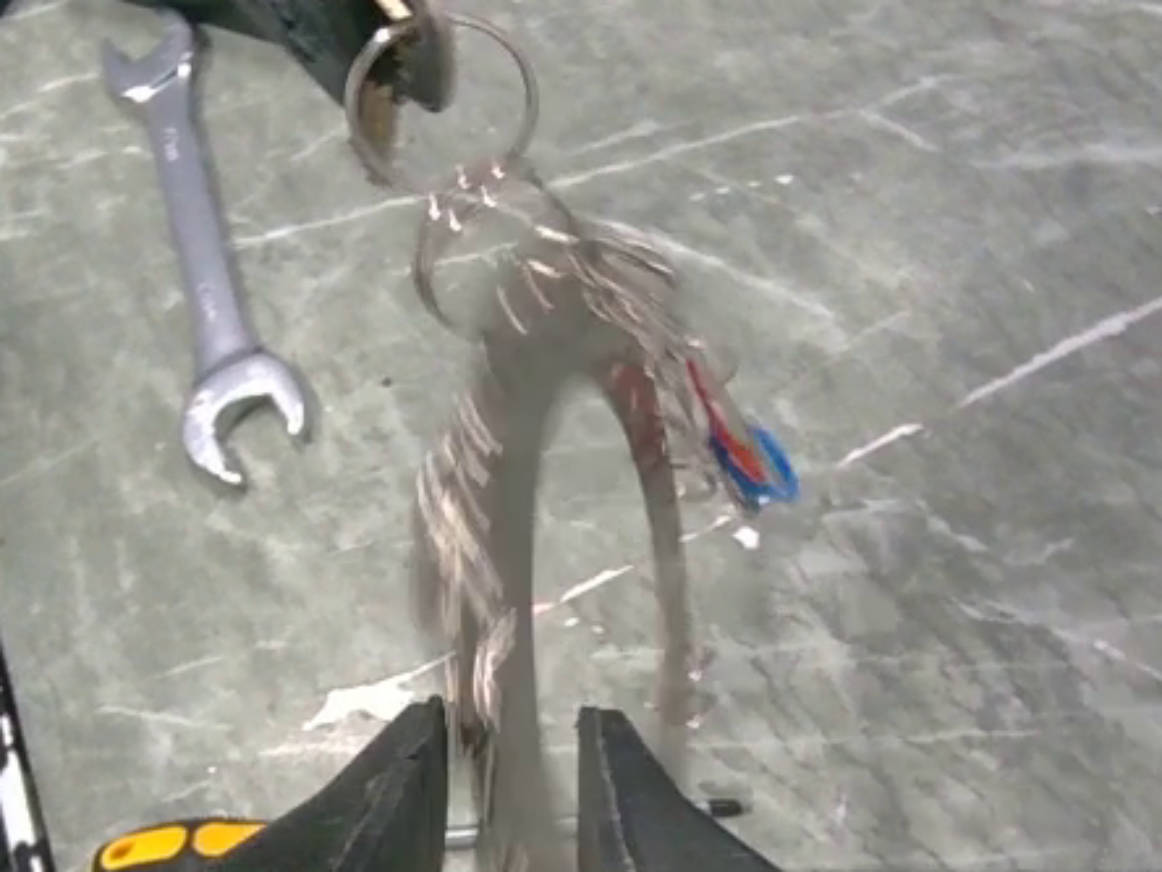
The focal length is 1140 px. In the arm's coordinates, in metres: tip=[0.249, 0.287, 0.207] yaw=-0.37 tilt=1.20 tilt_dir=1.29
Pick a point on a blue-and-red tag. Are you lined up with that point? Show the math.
Blue-and-red tag: pixel (749, 456)
Where the gripper would land if lowered straight down: (704, 861)
Gap right in the picture: about 0.019 m
Gap up in the picture: about 0.124 m
Picture right, in the arm's axes = (cos(yaw), sin(yaw)) = (cos(-0.37), sin(-0.37)) = (0.932, -0.362)
Picture up, in the arm's axes = (-sin(yaw), cos(yaw)) = (0.362, 0.932)
Move = gap right * picture right + gap up * picture up = 0.019 * (0.932, -0.362) + 0.124 * (0.362, 0.932) = (0.063, 0.109) m
New position = tip + move = (0.249, 0.287) + (0.063, 0.109) = (0.312, 0.396) m
Length of the move = sqrt(0.063^2 + 0.109^2) = 0.126 m
Lined up (within 0.02 m)? 0.126 >= 0.02, so no
